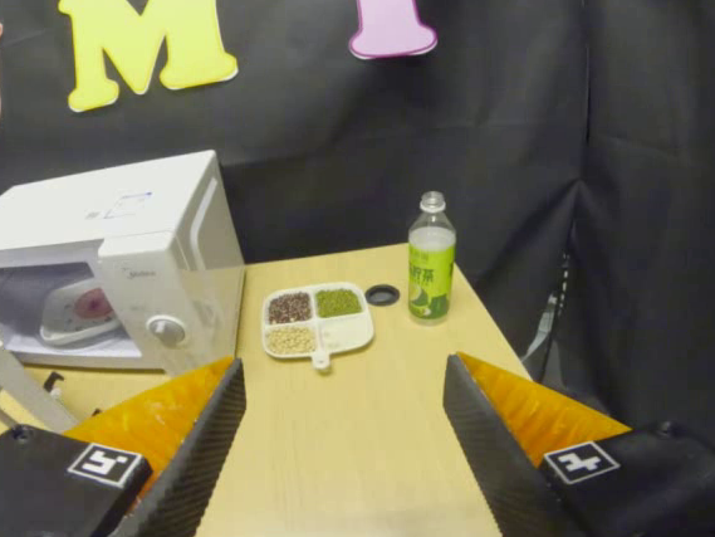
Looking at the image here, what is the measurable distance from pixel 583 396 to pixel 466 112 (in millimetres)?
916

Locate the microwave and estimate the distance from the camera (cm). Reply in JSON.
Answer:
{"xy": [112, 218], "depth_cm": 38.3}

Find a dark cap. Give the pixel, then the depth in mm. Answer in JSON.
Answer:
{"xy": [382, 294], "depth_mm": 635}

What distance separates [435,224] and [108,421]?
1.444 feet

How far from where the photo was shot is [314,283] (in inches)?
26.94

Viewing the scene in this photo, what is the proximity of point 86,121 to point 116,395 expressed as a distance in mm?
596

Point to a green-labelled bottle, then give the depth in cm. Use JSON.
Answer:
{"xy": [431, 258], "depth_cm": 49.5}

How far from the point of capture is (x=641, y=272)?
0.68 metres

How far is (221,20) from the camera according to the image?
22.59 inches

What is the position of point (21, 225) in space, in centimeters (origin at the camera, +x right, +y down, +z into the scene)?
(-43.2, -4.1, 38.1)

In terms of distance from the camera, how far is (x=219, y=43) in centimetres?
60.1

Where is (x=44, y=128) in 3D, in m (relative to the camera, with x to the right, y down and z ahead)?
(-0.628, -0.288, 0.571)

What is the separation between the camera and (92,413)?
426 mm

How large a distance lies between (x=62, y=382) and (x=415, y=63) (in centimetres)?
87.6

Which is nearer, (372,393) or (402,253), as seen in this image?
(372,393)

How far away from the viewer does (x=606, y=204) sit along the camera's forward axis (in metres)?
0.75

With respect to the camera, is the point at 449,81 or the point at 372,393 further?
the point at 449,81

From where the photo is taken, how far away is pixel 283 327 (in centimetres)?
56.8

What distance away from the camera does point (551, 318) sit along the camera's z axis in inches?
44.23

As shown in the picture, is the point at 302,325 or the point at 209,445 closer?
the point at 209,445
